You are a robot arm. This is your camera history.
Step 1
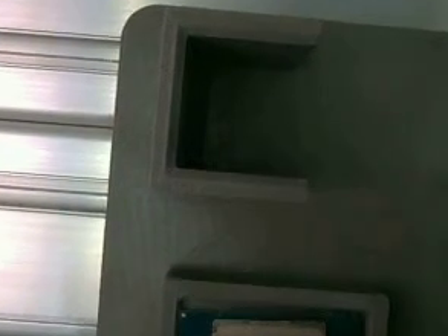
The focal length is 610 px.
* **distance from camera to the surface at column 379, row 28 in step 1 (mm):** 163
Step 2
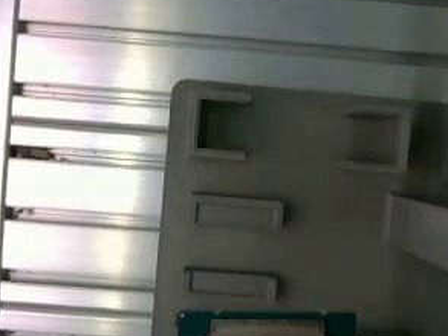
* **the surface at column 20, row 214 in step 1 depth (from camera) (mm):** 170
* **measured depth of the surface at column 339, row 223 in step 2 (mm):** 382
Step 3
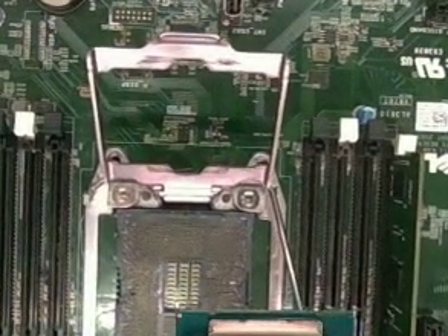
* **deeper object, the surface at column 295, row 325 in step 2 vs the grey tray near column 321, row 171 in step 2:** grey tray near column 321, row 171 in step 2
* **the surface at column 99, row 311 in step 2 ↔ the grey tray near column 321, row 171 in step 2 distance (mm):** 167
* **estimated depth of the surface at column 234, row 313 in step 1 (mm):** 149
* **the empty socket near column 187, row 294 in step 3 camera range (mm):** 233
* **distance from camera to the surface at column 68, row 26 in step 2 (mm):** 381
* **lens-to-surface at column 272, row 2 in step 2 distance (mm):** 380
